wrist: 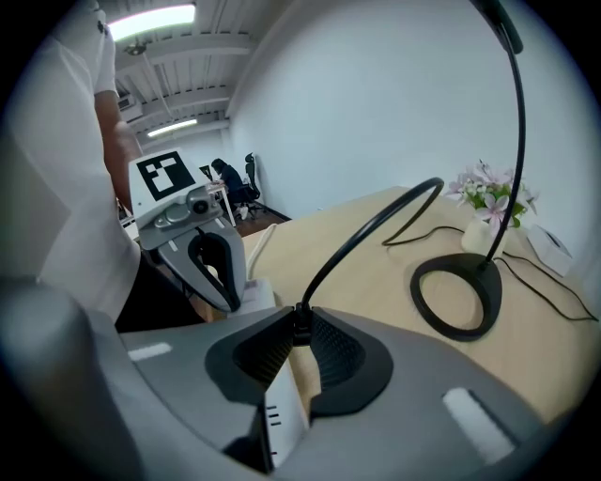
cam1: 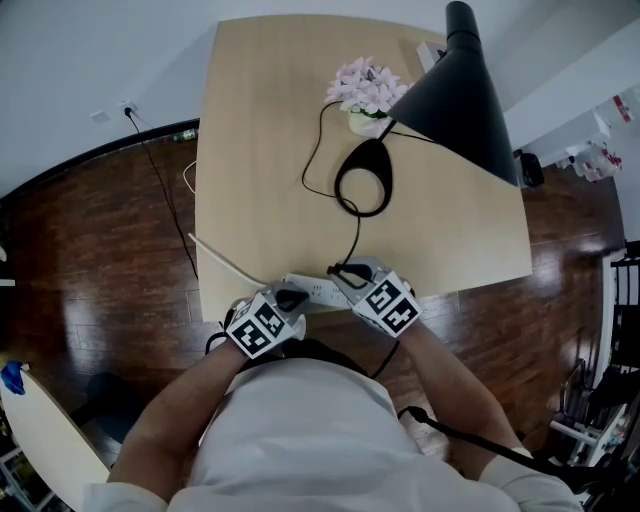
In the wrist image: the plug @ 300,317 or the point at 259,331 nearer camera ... the point at 259,331
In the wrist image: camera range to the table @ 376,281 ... 7.8 inches
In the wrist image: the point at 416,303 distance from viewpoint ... 5.8 inches
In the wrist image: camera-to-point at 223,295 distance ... 5.1 inches
